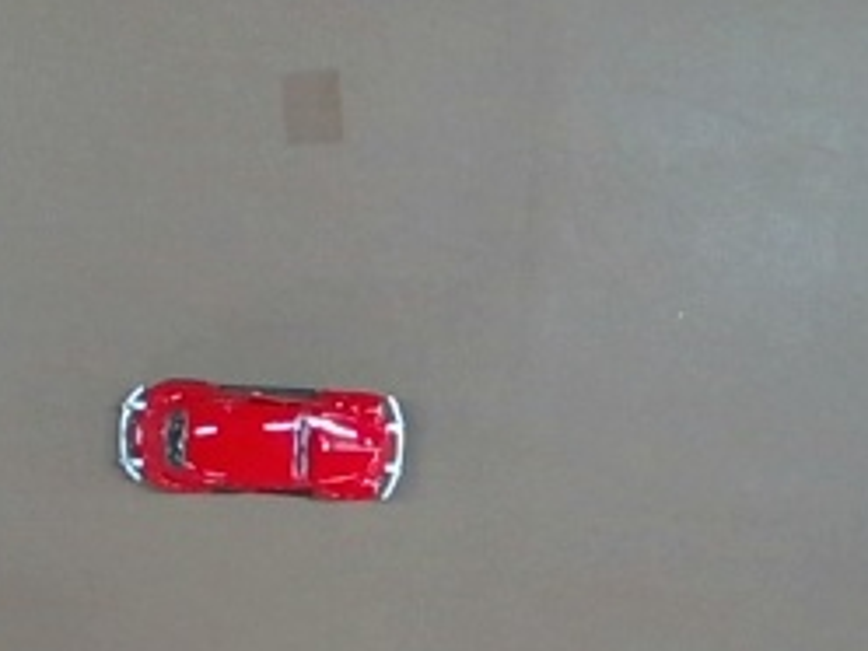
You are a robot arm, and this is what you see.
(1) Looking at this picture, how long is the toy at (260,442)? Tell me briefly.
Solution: Maybe 4.7 inches.
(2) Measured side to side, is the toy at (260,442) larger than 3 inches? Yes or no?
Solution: No
